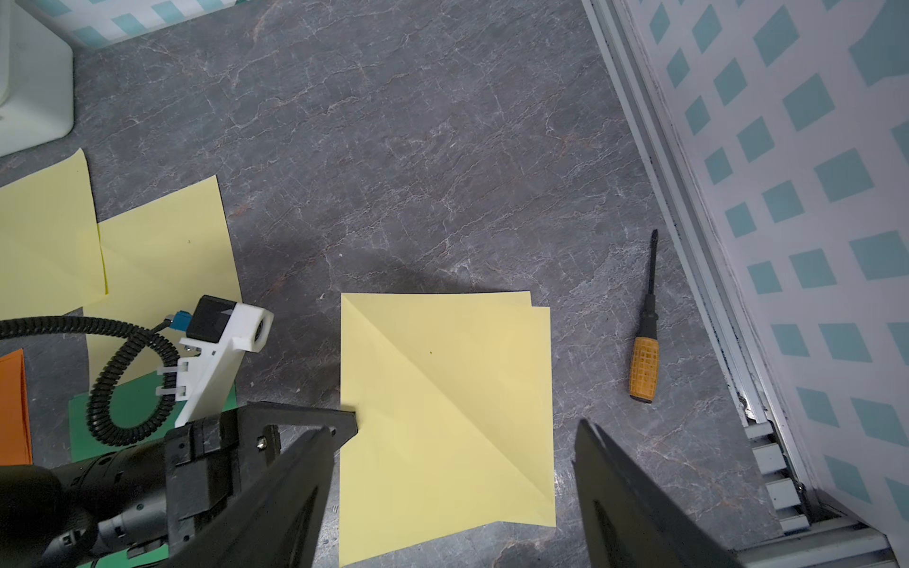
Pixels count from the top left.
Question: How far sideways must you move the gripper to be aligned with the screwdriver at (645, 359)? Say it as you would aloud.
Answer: Right by nineteen centimetres

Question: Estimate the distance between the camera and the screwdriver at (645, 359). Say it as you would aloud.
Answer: Thirty centimetres

